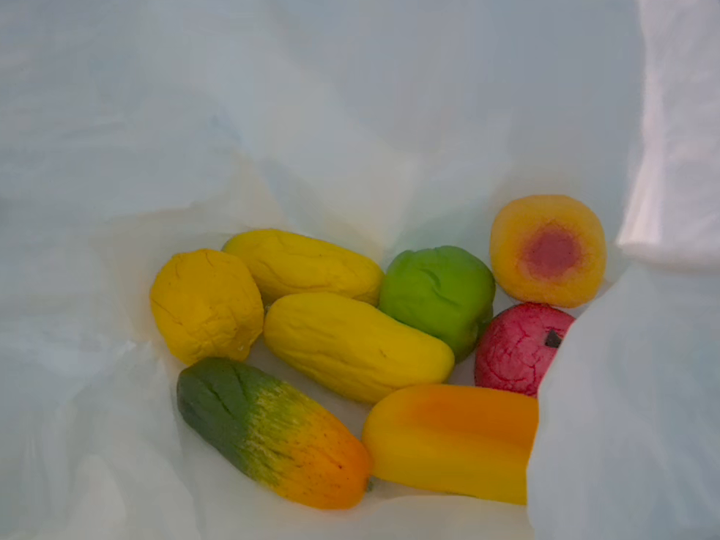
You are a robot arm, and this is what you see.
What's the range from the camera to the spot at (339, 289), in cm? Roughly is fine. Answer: 33cm.
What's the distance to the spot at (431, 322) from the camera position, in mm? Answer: 311mm.
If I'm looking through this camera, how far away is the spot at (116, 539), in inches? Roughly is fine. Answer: 10in.
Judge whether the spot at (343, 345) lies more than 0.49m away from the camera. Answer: No.
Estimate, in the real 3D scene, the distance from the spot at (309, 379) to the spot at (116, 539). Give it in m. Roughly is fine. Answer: 0.14m.
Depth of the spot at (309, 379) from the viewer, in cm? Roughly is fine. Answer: 31cm.
